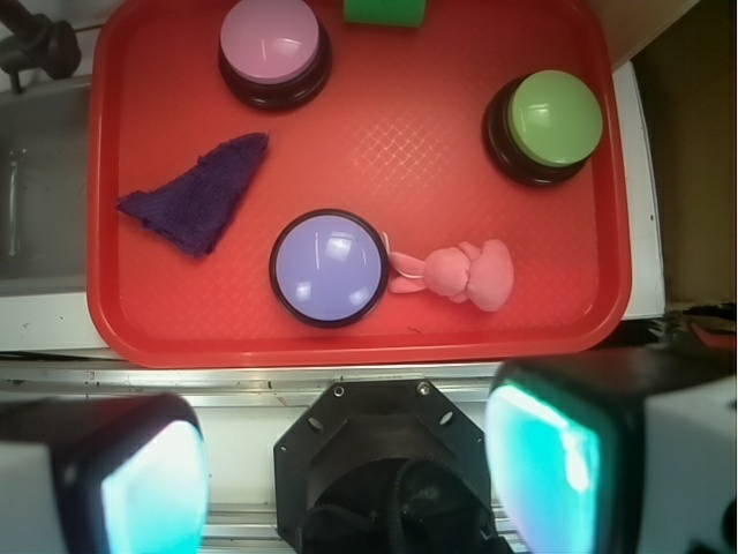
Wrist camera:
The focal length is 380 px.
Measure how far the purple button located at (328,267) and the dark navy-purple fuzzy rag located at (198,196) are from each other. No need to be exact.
112 millimetres
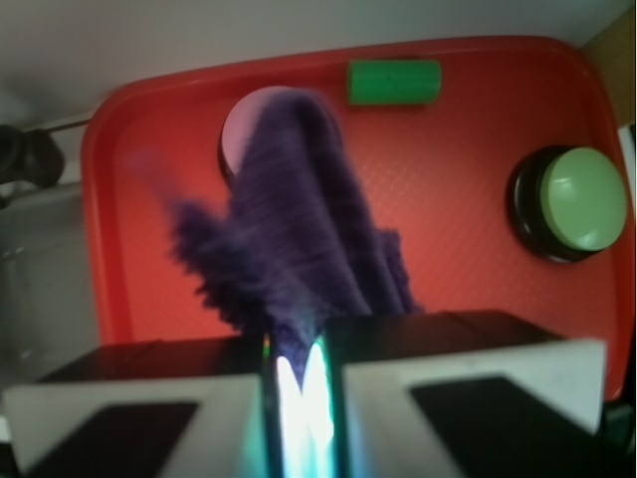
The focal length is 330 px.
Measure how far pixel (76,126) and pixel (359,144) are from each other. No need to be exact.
224 millimetres
